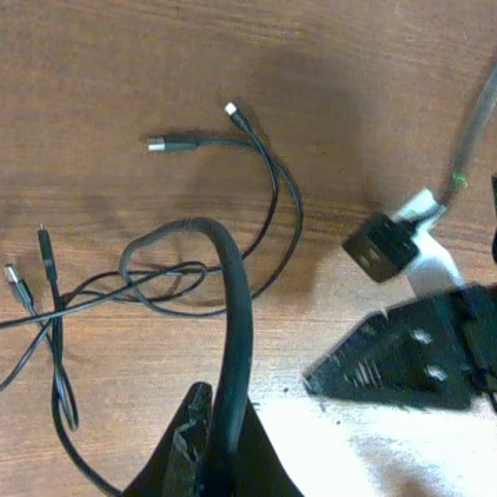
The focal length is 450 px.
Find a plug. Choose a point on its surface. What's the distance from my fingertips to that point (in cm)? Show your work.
Where the fingertips would meet: pixel (223, 408), depth ≈ 9.5 cm
Plug: pixel (381, 247), depth ≈ 30.8 cm
Ahead = object depth - fingertip depth = 30.8 - 9.5 = 21.3 cm
Right of the fingertips ≈ 10.6 cm
Down from the fingertips ≈ -3.5 cm
Distance = sqrt(ahead^2 + right^2 + down^2) = sqrt(21.3^2 + 10.6^2 + (-3.5)^2) = 24.0 cm
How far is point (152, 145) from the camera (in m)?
0.352
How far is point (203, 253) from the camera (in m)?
0.369
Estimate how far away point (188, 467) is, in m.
0.061
